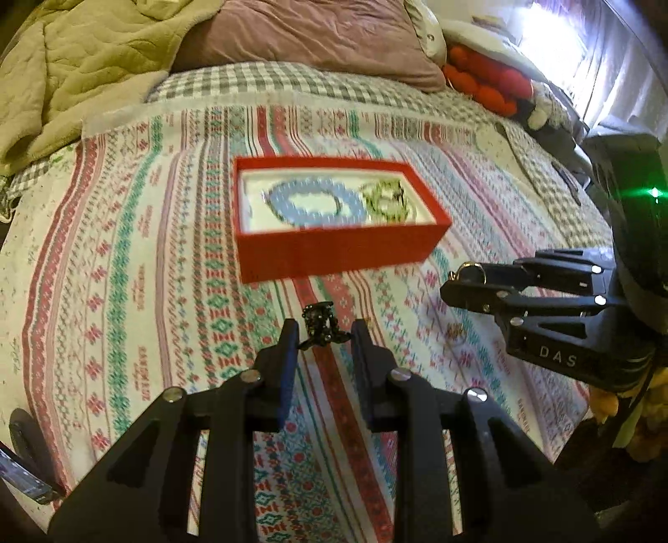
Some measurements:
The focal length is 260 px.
<question>the depth at the spot at <286, 59>?</question>
<answer>18.2 inches</answer>
<question>the depth at the spot at <221, 184>?</question>
<answer>9.8 inches</answer>
<question>the depth at the spot at <383, 130>?</question>
<answer>15.6 inches</answer>
